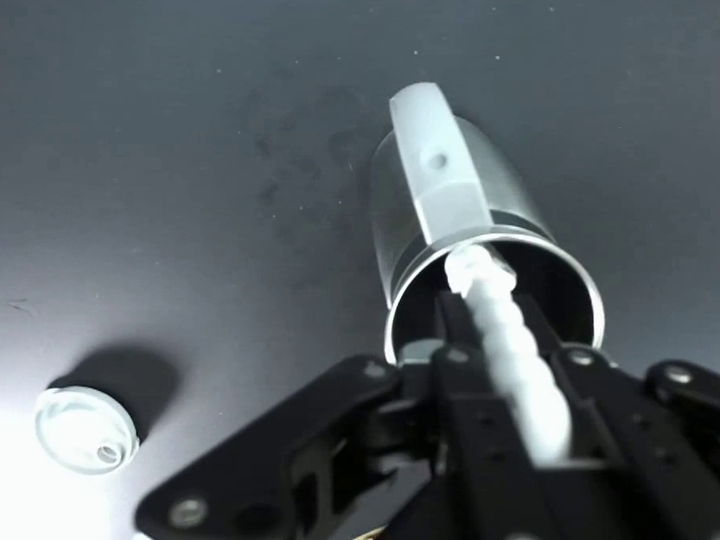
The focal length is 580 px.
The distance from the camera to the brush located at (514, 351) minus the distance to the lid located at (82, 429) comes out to -15.5 inches.
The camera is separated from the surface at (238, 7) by 15.6 inches.
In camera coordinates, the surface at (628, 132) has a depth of 16.8 inches.
